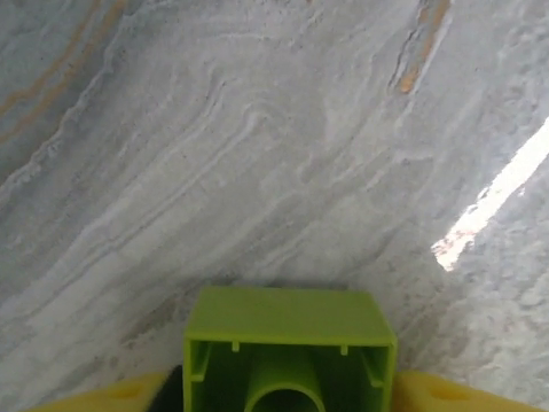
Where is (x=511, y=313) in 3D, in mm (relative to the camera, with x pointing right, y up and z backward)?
(48, -22, -89)

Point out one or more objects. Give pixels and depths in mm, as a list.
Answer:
- single green brick [290, 340]: 69 mm
- marbled desk [250, 122]: 81 mm

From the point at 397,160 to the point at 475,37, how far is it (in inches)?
0.97

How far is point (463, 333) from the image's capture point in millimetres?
90

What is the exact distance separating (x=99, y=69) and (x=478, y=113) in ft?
0.223

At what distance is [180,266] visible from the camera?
87 mm

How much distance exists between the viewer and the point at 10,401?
0.092m

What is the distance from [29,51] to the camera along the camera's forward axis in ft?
0.258

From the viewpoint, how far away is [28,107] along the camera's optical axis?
0.264 ft

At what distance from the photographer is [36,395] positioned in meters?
0.092

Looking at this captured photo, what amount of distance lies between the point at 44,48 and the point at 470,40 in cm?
7.4

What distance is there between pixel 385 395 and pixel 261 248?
0.111 ft

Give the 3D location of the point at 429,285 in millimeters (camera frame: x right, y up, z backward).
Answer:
(31, -16, -88)

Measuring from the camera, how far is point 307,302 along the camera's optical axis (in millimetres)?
81

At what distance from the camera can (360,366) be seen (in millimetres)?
82
